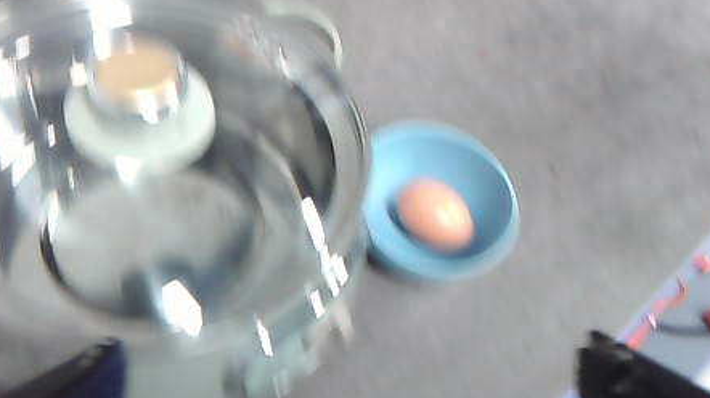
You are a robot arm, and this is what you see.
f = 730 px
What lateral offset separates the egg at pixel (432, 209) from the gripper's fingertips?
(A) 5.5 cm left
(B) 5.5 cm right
(B)
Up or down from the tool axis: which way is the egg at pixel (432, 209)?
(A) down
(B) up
(A)
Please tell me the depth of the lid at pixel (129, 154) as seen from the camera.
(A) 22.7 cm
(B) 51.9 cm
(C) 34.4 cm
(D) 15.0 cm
(C)
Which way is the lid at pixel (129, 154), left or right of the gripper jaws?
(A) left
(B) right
(A)
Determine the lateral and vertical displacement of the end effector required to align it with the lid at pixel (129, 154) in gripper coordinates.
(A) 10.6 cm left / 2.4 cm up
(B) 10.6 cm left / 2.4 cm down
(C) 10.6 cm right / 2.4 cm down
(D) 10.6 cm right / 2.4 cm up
(B)
